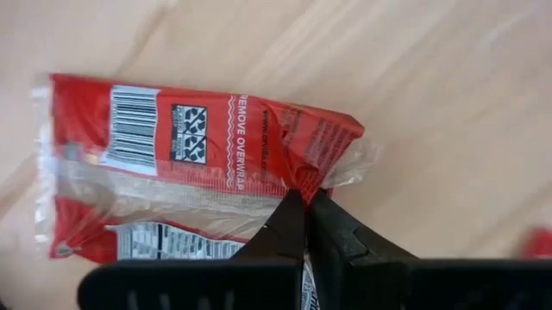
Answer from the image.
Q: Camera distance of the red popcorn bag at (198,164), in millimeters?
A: 121 millimeters from the camera.
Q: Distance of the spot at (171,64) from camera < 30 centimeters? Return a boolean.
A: true
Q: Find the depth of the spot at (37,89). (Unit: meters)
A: The depth is 0.146 meters.
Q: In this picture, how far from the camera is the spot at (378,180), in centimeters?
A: The camera is 13.7 centimeters from the spot at (378,180).
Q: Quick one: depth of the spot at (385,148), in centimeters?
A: The camera is 13.4 centimeters from the spot at (385,148).
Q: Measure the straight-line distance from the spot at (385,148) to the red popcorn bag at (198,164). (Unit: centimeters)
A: They're about 8.7 centimeters apart.
